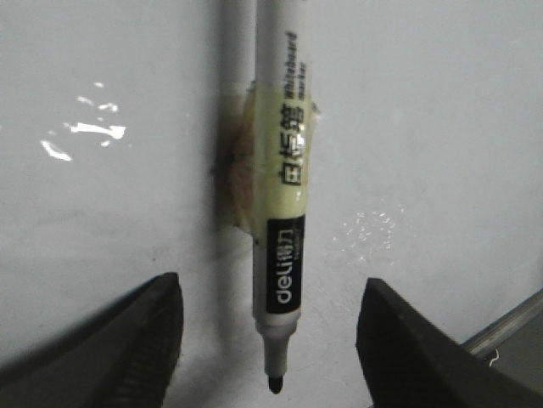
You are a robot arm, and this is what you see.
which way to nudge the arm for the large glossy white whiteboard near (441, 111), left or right right
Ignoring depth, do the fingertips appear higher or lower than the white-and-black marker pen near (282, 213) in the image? lower
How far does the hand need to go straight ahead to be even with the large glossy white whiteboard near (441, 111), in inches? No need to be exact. 4
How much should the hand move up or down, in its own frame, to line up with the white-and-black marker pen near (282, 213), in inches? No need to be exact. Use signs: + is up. 1
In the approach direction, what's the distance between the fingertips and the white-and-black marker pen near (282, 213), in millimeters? 7
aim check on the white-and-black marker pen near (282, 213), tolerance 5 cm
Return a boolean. true
